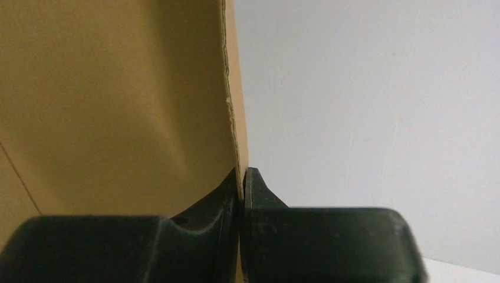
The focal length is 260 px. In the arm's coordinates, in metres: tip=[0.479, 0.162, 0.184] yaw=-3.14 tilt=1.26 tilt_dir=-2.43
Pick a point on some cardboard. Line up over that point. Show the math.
Cardboard: at (124, 129)
Where the gripper would land: (112, 154)
Offset right in the picture ≈ 0.004 m
Offset up in the picture ≈ 0.019 m
Picture right, in the arm's axes = (cos(yaw), sin(yaw)) = (cos(-3.14), sin(-3.14)) = (-1.000, -0.002)
Picture up, in the arm's axes = (-sin(yaw), cos(yaw)) = (0.002, -1.000)
Move = offset right × picture right + offset up × picture up = 0.004 × (-1.000, -0.002) + 0.019 × (0.002, -1.000) = (-0.004, -0.019) m
Goal = tip + move = (0.479, 0.162) + (-0.004, -0.019) = (0.475, 0.143) m
Distance to move = √((-0.004)² + (-0.019)²) = 0.019 m
Lined up to begin with (within 0.02 m)? 0.019 < 0.02, so yes
